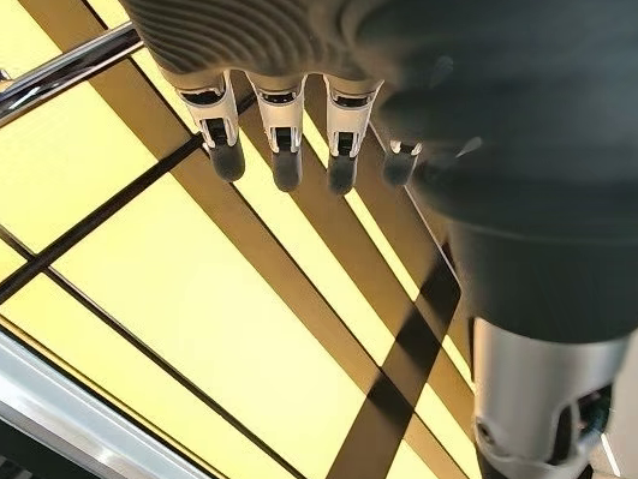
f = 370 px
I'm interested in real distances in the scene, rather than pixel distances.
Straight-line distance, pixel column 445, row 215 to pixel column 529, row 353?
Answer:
roughly 28 millimetres
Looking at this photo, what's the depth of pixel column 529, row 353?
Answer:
It's about 66 millimetres away.
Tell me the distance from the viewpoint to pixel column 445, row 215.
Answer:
Around 64 millimetres.
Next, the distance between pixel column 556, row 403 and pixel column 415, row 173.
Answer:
Around 49 millimetres, point to point.
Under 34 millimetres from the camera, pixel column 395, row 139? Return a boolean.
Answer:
false
